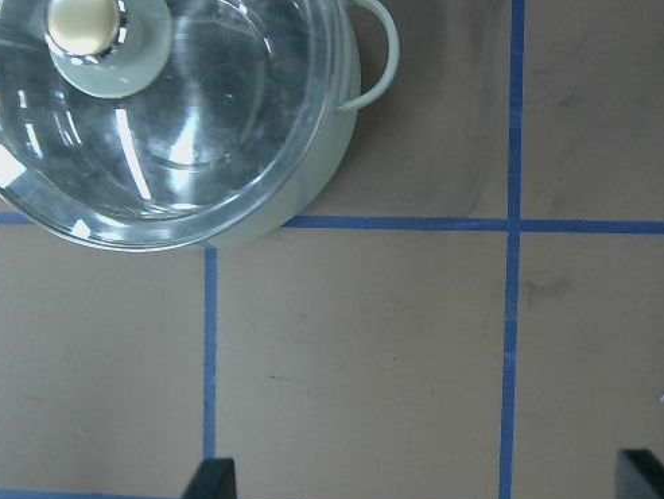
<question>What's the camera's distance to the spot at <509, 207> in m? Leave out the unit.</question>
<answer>0.479</answer>
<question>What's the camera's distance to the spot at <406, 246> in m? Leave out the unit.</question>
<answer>0.493</answer>
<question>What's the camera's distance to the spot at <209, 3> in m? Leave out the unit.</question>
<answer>0.444</answer>
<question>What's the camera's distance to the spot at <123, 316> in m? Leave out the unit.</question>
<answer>0.531</answer>
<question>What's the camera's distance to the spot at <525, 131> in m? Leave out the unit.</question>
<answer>0.473</answer>
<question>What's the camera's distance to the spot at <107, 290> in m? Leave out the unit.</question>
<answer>0.532</answer>
